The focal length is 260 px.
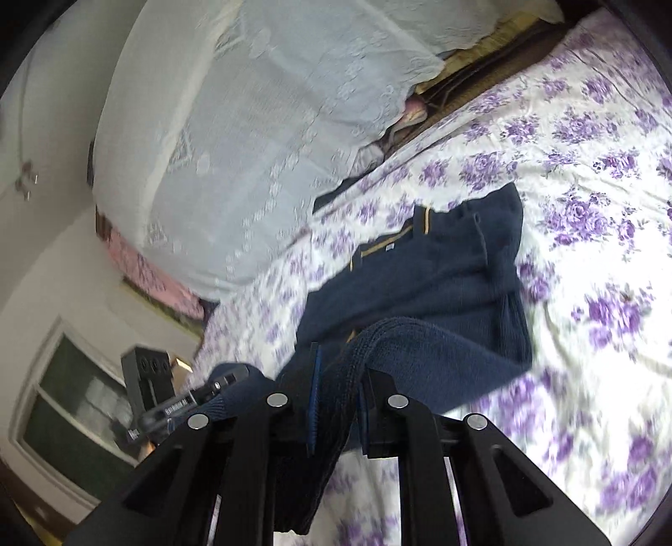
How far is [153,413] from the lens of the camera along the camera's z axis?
18.2cm

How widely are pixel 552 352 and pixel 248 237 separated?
95.9 cm

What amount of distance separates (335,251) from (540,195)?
40.5cm

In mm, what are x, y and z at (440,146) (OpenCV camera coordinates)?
(168, -228, 356)

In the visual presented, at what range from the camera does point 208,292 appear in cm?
122.2

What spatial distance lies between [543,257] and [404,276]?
0.511ft

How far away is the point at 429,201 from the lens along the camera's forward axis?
14.36 inches

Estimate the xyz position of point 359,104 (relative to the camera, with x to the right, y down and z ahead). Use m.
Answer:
(0.052, -0.436, 0.511)

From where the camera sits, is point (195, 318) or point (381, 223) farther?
point (195, 318)

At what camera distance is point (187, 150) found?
69.2 cm

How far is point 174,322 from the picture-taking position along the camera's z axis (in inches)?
66.47

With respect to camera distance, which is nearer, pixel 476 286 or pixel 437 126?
pixel 476 286

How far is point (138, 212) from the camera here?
0.893 metres

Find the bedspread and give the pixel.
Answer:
(588, 210)

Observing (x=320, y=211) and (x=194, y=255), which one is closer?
(x=320, y=211)

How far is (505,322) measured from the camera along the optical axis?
15.5cm

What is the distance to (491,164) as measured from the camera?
265 mm

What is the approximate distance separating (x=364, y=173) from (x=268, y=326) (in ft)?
1.557
